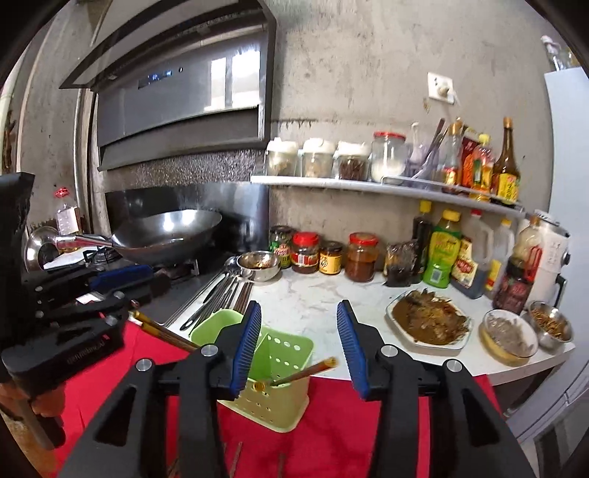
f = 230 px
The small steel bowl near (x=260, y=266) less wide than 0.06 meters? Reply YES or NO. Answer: NO
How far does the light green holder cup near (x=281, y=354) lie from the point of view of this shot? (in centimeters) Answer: 29.0 centimeters
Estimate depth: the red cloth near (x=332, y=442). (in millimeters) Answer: 228 millimeters
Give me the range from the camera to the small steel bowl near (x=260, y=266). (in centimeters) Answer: 64.2 centimeters
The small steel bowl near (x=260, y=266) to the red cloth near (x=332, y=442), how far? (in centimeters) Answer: 49.4 centimeters
